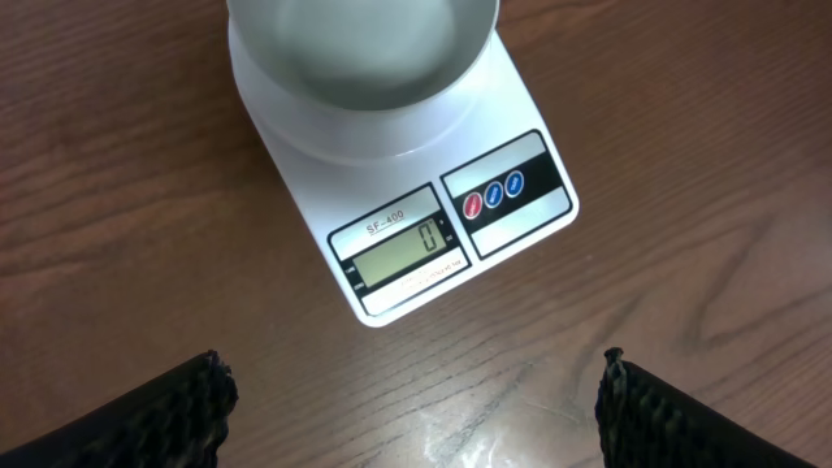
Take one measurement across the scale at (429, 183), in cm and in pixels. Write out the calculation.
Actual size ≈ 15.0 cm
Edge pixels: (287, 185), (513, 67)
Size in pixels = √((513 - 287)² + (185 - 67)²) = 255 px
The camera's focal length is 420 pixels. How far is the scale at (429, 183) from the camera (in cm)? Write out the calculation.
Distance from the camera = focal length × actual size / size in pixels = 420 × 15.0 / 255 = 24.7 cm
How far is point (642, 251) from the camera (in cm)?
27.9
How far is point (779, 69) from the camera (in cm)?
29.7
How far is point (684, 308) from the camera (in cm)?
27.9
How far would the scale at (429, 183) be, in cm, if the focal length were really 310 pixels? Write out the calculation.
Distance from the camera = focal length × actual size / size in pixels = 310 × 15.0 / 255 = 18.2 cm
